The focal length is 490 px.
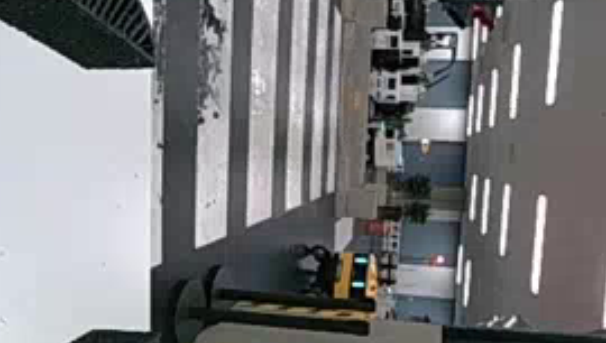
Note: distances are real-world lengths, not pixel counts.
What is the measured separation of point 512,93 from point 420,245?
7190 millimetres

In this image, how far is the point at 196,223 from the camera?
2456 millimetres

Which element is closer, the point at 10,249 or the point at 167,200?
the point at 10,249

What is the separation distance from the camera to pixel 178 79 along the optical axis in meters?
2.212

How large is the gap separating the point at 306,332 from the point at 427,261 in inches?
479.78

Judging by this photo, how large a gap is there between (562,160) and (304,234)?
9.907ft

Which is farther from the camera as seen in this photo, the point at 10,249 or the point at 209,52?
the point at 209,52

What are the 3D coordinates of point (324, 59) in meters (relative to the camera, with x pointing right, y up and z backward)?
(0.241, 1.208, -5.337)

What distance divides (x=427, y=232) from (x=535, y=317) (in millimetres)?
8492

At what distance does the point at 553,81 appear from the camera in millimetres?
5790

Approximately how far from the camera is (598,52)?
4449 mm

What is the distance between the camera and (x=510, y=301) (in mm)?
7179

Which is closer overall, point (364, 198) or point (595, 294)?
point (595, 294)

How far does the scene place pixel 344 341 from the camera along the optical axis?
2.479m

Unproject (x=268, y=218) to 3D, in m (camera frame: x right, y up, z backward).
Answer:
(-0.249, -0.351, -3.611)

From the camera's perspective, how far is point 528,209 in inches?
257.28

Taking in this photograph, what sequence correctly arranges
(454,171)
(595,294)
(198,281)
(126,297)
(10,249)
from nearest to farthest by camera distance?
(10,249) < (126,297) < (198,281) < (595,294) < (454,171)

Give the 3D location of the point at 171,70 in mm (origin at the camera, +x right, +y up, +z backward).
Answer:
(-555, 429, -2152)

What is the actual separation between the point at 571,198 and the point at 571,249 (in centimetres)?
54.2

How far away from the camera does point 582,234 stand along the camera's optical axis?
4445 mm

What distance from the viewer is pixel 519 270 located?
6.830 metres

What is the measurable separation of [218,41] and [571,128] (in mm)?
4117

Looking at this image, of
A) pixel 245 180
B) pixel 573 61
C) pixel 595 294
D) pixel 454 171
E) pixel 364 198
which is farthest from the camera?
pixel 454 171
